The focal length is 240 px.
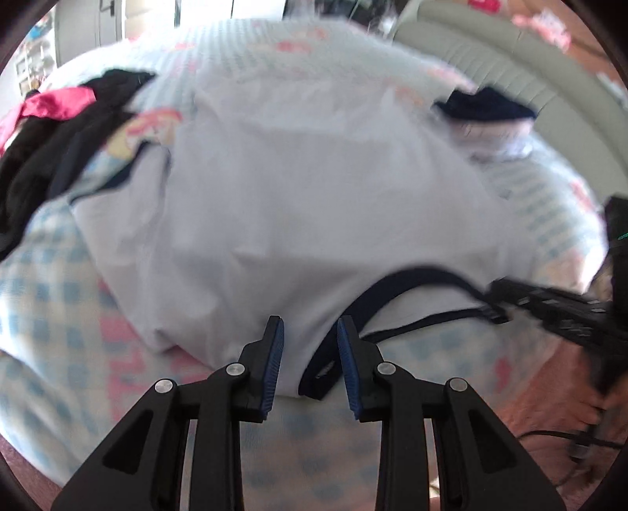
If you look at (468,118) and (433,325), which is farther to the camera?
(468,118)

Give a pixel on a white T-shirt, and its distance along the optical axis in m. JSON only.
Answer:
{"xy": [298, 189], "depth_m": 0.168}

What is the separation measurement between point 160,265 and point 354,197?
0.469ft

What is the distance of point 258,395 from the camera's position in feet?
0.227

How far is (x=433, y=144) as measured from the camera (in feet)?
0.868

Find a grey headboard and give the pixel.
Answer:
[491, 59]

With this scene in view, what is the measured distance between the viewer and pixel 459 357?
144 mm

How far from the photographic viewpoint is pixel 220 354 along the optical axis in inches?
4.44

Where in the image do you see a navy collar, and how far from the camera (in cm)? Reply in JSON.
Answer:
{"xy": [412, 279], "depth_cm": 15.7}

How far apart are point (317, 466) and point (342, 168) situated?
8.45 inches

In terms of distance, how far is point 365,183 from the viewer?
191 mm

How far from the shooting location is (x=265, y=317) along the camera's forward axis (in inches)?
4.92

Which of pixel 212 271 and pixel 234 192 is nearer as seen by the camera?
pixel 212 271

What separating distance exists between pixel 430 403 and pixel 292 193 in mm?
147

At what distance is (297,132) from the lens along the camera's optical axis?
19.7 cm

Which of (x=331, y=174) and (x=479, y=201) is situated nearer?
(x=331, y=174)

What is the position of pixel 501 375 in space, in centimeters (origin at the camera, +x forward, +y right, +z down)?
(14.3, 16.9, 10.1)

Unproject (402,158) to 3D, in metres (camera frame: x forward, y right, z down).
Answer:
(0.225, 0.098, -0.107)

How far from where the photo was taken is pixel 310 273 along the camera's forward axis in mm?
136

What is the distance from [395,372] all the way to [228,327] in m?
0.084
